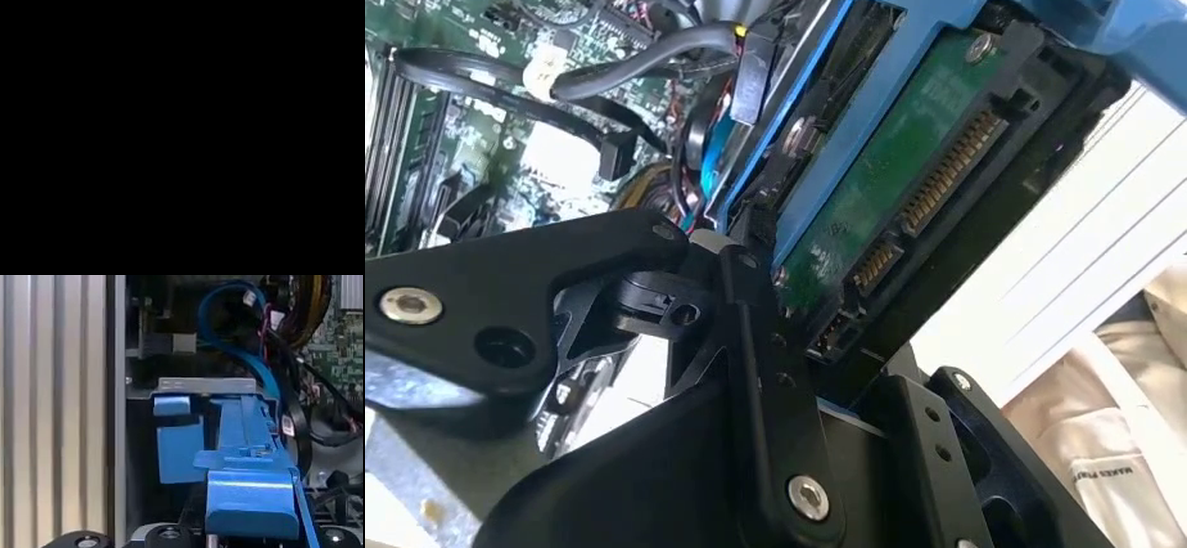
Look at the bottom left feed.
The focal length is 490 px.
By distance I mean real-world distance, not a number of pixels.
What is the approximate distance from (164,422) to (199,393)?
0.021 m

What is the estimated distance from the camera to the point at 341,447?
0.368m

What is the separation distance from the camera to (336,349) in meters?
0.346

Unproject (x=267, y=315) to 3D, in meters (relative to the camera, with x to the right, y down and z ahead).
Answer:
(0.047, -0.052, 0.261)

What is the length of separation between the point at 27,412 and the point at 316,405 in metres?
0.221

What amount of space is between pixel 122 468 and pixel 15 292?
0.222 meters

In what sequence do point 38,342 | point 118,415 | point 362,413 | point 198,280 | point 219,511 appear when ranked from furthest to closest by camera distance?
point 38,342 > point 362,413 > point 198,280 > point 118,415 > point 219,511

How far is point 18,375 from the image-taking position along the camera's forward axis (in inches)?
15.11

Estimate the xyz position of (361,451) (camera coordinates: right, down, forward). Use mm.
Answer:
(135, 29, 366)

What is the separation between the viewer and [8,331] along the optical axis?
1.244ft

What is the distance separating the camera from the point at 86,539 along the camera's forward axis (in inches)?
4.47

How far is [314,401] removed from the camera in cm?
35.3

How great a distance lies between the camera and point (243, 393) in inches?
8.88

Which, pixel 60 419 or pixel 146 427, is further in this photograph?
pixel 60 419

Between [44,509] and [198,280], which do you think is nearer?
[198,280]

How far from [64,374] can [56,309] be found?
5.1cm

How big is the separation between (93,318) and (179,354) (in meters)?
0.128

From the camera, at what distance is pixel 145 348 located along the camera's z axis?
234mm

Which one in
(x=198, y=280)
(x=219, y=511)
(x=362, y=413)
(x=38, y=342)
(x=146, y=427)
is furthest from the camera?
(x=38, y=342)

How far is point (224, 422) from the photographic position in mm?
195

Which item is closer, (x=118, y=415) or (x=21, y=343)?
(x=118, y=415)

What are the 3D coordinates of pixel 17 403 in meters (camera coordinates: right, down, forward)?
(-0.127, -0.007, 0.387)
